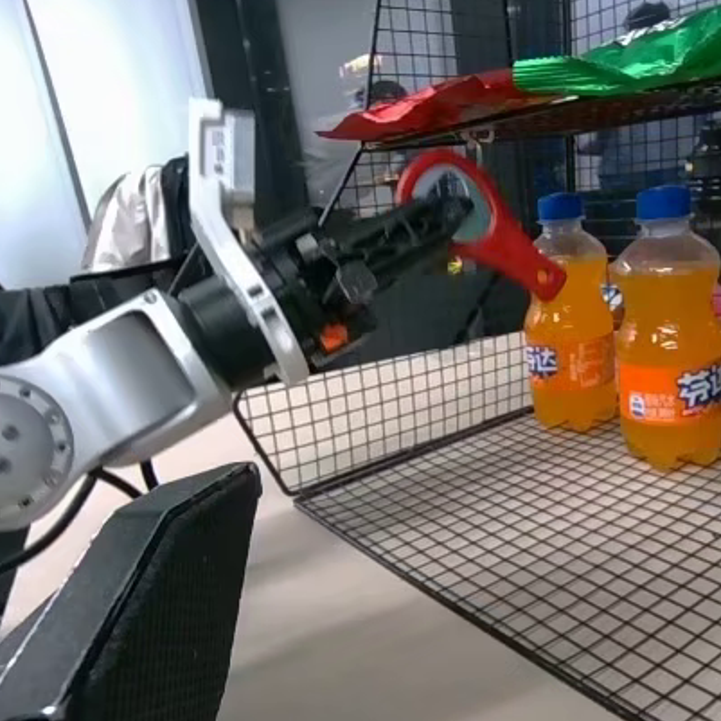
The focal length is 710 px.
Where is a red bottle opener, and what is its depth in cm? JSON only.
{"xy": [489, 238], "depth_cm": 35.8}
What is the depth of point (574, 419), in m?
0.503
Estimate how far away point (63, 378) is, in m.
0.258
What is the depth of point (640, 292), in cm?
40.0
